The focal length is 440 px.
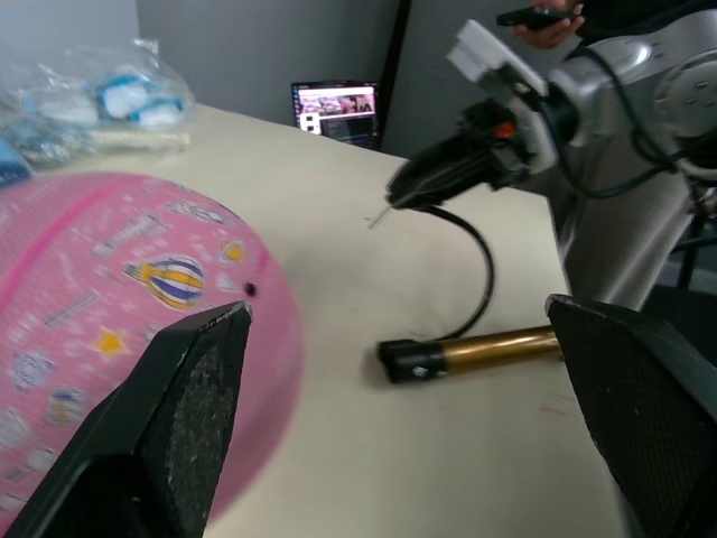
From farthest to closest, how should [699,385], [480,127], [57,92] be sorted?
1. [57,92]
2. [480,127]
3. [699,385]

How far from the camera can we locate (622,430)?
0.075 meters

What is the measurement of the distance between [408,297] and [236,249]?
26.7cm

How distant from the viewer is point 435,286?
44.2 centimetres

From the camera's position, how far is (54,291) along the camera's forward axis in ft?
0.422

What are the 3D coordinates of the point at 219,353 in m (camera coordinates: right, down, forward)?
(-0.026, 0.016, 0.082)

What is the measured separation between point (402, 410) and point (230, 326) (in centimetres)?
24.2

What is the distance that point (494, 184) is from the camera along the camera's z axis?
0.311m

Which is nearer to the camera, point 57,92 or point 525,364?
point 525,364

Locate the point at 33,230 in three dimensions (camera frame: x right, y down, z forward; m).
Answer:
(-0.106, -0.013, 0.142)

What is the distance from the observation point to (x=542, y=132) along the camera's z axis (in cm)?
27.7

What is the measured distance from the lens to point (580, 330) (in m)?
0.089

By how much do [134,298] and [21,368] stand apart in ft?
0.108

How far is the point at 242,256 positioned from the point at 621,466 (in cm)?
13.8

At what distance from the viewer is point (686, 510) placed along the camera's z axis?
0.061 meters

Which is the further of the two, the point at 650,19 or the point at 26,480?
the point at 650,19

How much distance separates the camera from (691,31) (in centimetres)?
27.9
